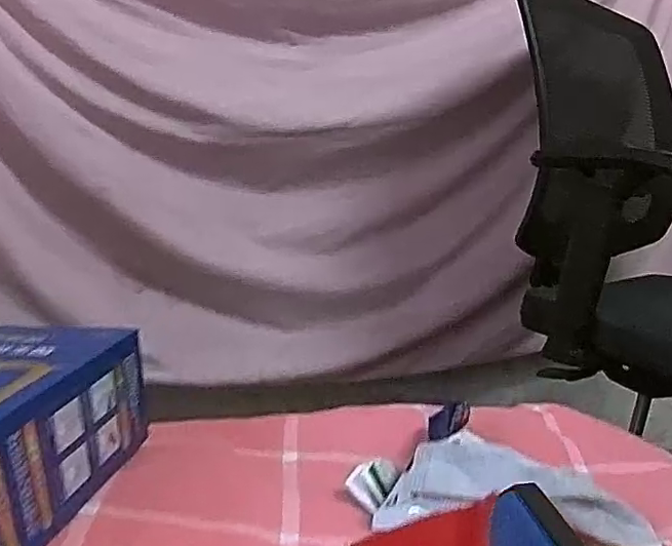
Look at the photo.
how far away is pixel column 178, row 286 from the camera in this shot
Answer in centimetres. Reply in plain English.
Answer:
From the viewpoint of this photo, pixel column 178, row 286 is 112.3 cm away.
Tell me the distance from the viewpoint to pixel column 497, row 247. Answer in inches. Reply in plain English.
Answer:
The camera sees pixel column 497, row 247 at a depth of 47.2 in.
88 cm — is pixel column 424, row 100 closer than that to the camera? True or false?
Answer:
False.
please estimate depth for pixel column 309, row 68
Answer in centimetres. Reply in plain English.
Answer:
The distance between the lens and pixel column 309, row 68 is 110.5 cm.
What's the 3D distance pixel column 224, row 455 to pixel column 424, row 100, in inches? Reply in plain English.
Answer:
A string stretched from pixel column 224, row 455 to pixel column 424, row 100 would measure 34.6 in.
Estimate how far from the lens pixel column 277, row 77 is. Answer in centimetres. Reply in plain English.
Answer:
Measured from the camera, pixel column 277, row 77 is 109.5 cm away.
